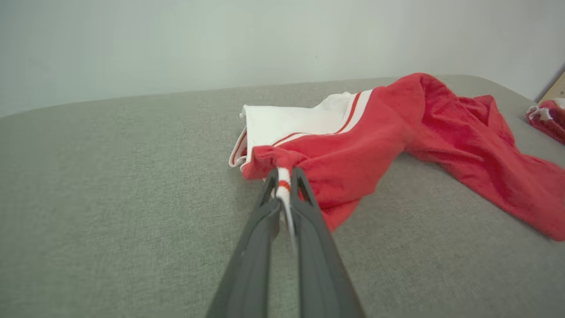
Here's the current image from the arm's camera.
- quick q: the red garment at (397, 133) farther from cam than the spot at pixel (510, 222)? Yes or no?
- no
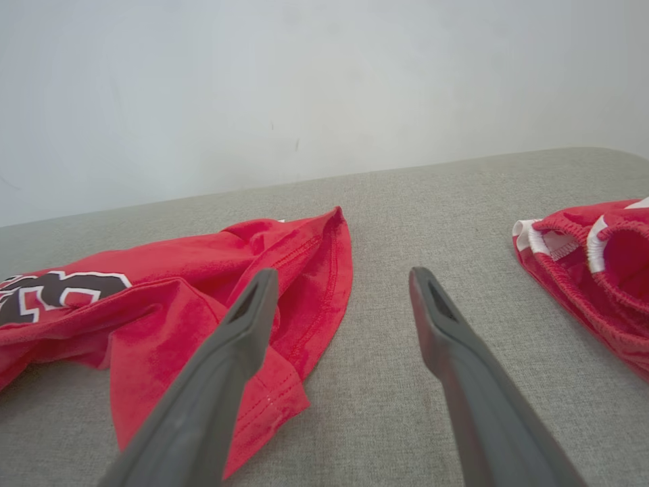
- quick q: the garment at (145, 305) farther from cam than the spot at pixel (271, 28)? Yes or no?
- no
